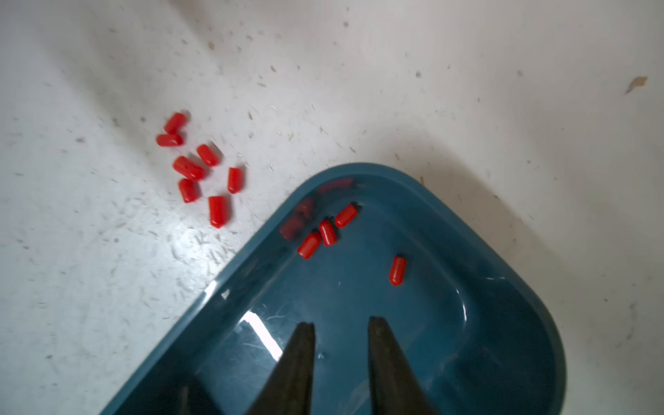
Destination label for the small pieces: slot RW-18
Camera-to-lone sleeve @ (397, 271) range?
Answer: It's 6.9 inches away.
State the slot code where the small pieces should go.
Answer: The small pieces should go to slot RW-18.
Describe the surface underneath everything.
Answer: It is a whitish, scuffed surface with chips and dark specks.
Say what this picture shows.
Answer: A dark gripper reaches over a blue bin holding a few small red cylindrical pieces, with more of them lying on the worn white surface beside it.
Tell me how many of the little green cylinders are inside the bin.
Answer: They're red, not green; four are visible.
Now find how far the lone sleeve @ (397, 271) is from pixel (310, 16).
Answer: 8.0 inches or so.
